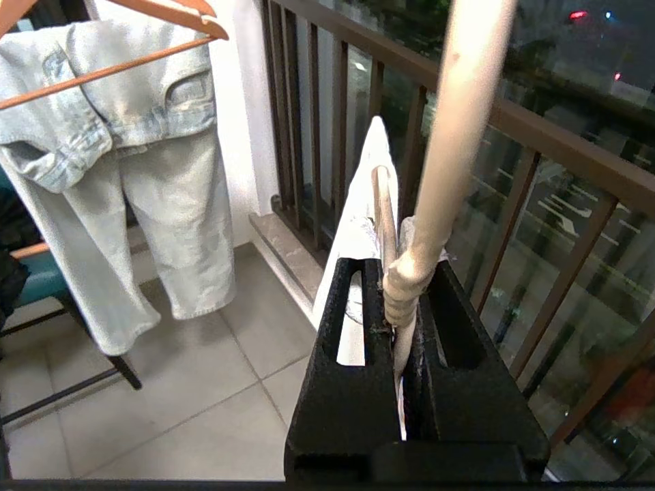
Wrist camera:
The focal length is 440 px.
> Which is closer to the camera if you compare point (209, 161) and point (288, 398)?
That would be point (209, 161).
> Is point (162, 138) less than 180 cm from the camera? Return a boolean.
true
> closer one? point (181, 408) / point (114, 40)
Point (114, 40), by the look of it.
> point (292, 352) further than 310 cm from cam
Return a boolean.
false
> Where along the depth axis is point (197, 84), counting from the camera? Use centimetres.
Depth: 90.2 cm.
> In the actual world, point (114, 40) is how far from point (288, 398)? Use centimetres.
Roughly 108.9 cm.
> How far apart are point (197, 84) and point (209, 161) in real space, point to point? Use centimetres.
It's about 17.6 cm.
